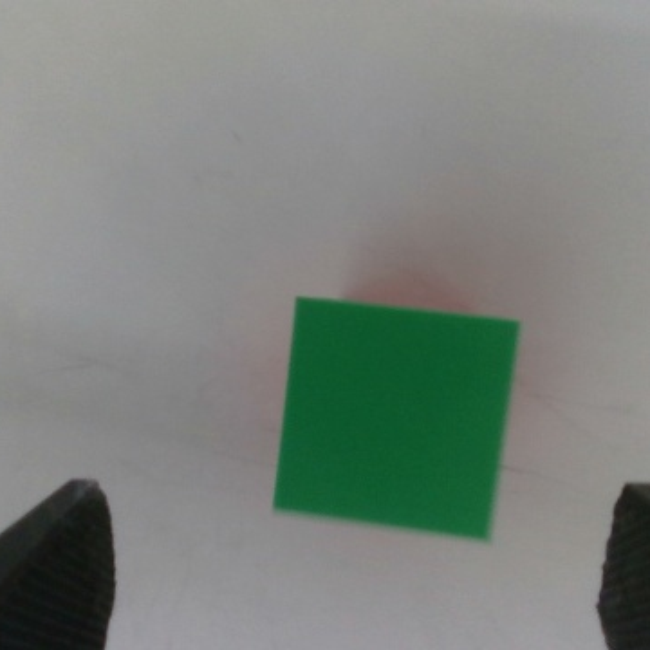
How far do I need to slide sideways to line up with the green cube located at (398, 419), in millimeters? No need to be exact. right: 12 millimetres
What is the projected distance from the fingertips to the green cube located at (398, 419) along the approach direction, in millimeters? No need to be exact. approx. 63 millimetres
